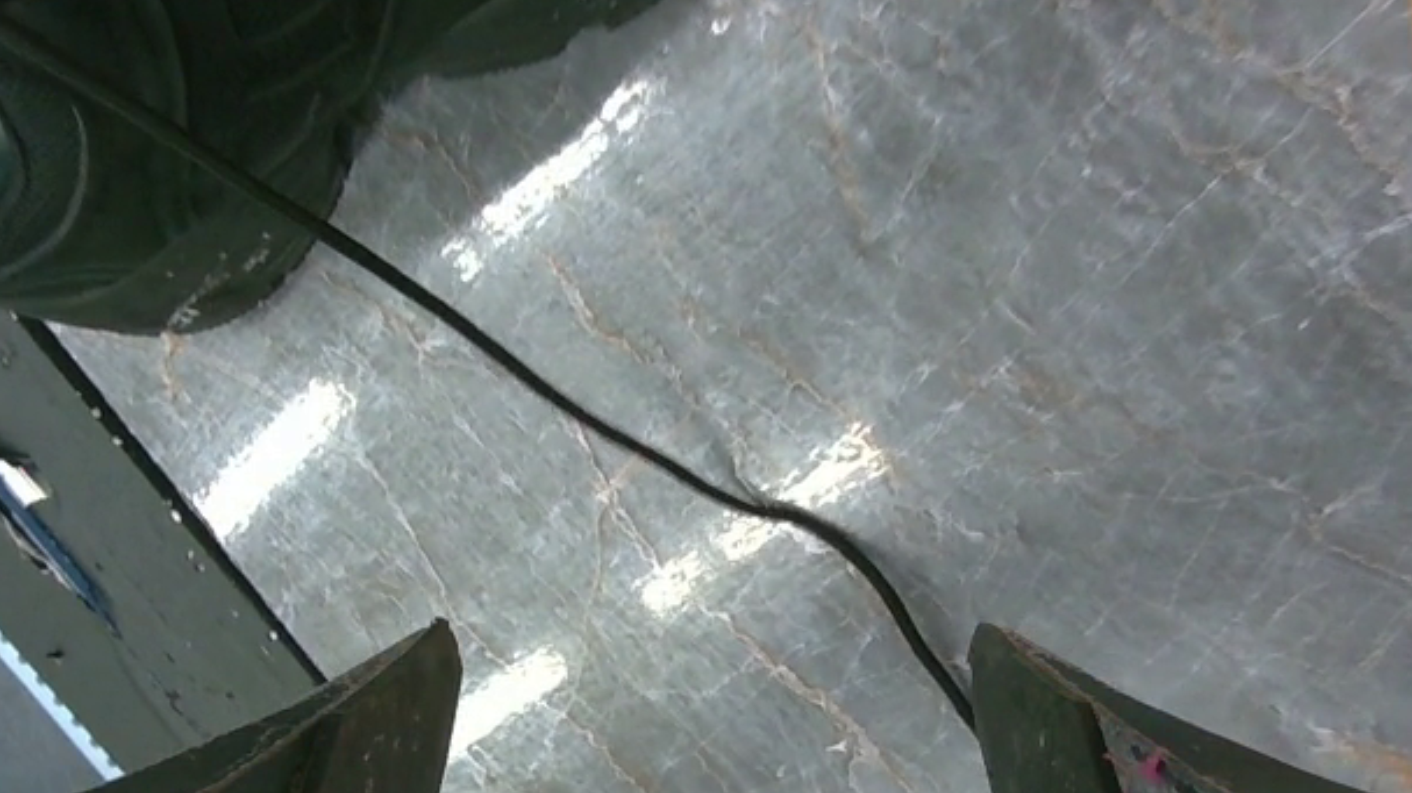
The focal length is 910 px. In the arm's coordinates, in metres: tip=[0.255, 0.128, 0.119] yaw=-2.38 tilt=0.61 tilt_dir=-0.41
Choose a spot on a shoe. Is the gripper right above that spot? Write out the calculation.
Shoe: pixel (271, 59)
Going straight down, the gripper lands at: (819, 486)
Error right in the picture: about -0.096 m
Error up in the picture: about 0.098 m
Picture right, in the arm's axes = (cos(yaw), sin(yaw)) = (cos(-2.38), sin(-2.38)) = (-0.724, -0.690)
Picture up, in the arm's axes = (-sin(yaw), cos(yaw)) = (0.690, -0.724)
Move = error right * picture right + error up * picture up = -0.096 * (-0.724, -0.690) + 0.098 * (0.690, -0.724) = (0.137, -0.005) m
New position = tip + move = (0.255, 0.128) + (0.137, -0.005) = (0.392, 0.123) m
Distance to move = sqrt(0.137^2 + (-0.005)^2) = 0.137 m
Lined up (within 0.02 m)? 0.137 >= 0.02, so no
